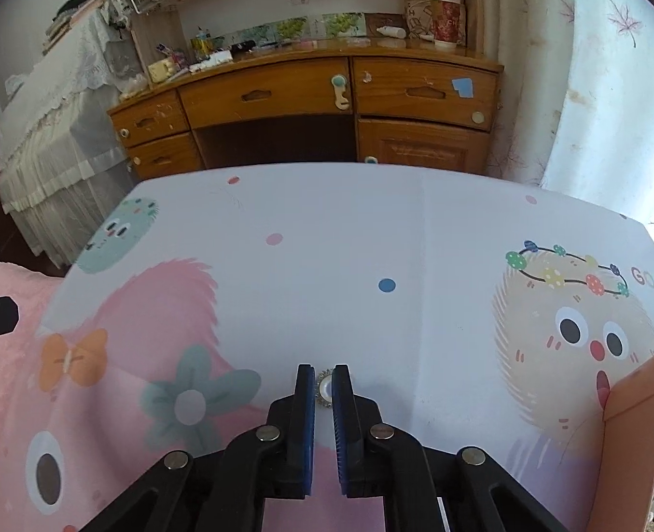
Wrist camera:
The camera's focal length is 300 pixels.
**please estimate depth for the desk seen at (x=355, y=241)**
approx. 21.4 cm

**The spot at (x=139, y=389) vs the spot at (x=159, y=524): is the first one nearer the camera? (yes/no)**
no

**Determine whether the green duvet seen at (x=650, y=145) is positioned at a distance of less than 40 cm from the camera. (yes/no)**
not in the image

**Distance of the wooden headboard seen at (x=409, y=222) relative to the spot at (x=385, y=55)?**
wooden headboard not found

